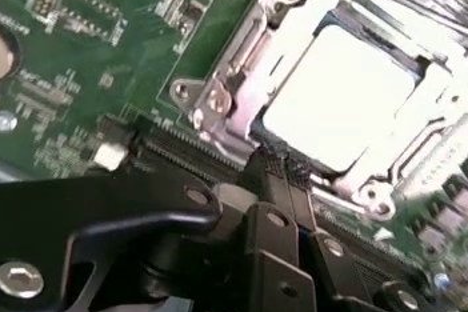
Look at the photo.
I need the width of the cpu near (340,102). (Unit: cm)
about 4.2 cm
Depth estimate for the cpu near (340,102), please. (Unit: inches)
about 7.3 in
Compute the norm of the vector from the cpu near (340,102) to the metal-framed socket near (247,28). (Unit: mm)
about 41 mm
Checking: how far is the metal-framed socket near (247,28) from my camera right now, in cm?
about 17.6 cm
